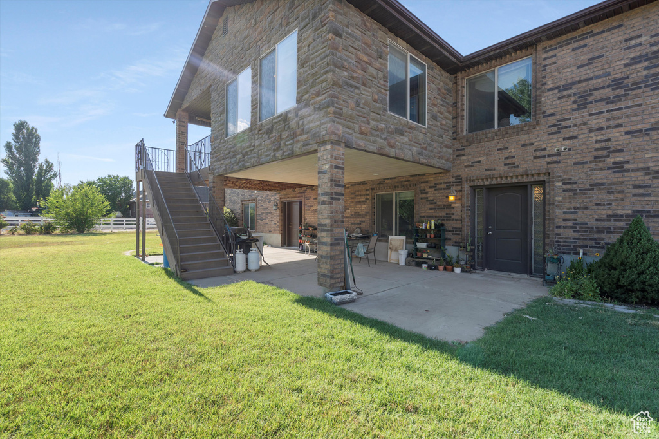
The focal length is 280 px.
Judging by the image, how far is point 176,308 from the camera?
458cm

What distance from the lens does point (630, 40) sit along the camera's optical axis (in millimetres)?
5805

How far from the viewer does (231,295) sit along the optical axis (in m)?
5.38

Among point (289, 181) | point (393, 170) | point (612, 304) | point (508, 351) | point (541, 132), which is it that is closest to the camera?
point (508, 351)

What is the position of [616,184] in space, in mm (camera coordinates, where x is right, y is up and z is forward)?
(5917, 722, 5863)

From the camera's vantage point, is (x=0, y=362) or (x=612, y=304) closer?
(x=0, y=362)

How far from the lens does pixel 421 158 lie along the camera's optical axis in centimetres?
730

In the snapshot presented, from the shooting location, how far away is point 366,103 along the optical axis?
5.88 m

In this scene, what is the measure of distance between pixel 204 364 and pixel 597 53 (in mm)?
9255

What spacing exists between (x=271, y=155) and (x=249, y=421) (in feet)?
19.1

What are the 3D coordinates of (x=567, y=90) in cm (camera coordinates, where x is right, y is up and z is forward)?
(543, 295, 650)

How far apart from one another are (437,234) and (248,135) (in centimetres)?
618

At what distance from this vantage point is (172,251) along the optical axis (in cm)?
722

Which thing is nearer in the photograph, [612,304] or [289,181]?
[612,304]

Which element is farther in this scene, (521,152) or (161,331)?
(521,152)

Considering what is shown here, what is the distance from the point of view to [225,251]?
7.92 metres

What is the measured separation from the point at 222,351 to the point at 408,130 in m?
6.14

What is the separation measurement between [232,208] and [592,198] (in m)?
17.0

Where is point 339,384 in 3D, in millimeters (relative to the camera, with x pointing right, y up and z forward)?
(87, -1438, 2480)

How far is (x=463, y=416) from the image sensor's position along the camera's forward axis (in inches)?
82.3

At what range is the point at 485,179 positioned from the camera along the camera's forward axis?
7.72m

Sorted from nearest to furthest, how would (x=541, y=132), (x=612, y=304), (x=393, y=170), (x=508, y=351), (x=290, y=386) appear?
(x=290, y=386), (x=508, y=351), (x=612, y=304), (x=541, y=132), (x=393, y=170)

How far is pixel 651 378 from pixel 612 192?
4.91 m
